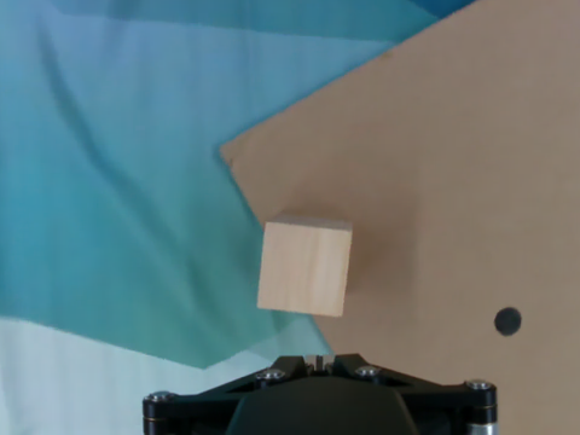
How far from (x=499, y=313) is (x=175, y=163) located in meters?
0.276

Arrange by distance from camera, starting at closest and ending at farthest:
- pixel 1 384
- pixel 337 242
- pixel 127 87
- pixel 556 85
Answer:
pixel 337 242 < pixel 556 85 < pixel 127 87 < pixel 1 384

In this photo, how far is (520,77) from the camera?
39.6cm

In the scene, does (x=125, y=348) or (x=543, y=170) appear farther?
(x=125, y=348)

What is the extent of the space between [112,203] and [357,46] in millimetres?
224

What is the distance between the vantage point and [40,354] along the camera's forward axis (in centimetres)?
45.6

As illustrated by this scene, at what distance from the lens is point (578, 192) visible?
0.400 meters

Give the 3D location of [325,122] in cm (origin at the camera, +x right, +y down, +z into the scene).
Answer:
(2.7, -7.2, 41.2)

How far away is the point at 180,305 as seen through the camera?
442 millimetres

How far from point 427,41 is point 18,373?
0.416 m

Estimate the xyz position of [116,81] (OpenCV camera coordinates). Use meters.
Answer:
(-0.131, -0.103, 0.427)

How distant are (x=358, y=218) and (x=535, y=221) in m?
0.134

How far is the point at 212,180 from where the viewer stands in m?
0.429

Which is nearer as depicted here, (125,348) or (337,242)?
(337,242)

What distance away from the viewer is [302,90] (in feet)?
1.365

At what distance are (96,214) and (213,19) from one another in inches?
6.89

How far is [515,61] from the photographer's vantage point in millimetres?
395

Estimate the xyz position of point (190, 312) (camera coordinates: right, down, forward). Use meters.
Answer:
(-0.080, 0.076, 0.442)

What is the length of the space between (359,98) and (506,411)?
0.269 metres

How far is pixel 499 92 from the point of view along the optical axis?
1.306 feet

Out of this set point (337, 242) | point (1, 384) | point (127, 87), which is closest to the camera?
point (337, 242)

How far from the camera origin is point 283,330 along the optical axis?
43.5cm

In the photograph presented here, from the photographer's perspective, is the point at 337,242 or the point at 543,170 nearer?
the point at 337,242
